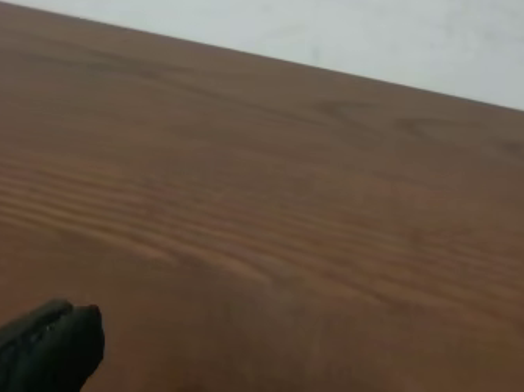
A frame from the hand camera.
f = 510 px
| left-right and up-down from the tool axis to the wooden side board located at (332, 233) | 0.1 cm to the left, then 15.3 cm down |
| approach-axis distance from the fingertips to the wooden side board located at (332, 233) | 24.9 cm |
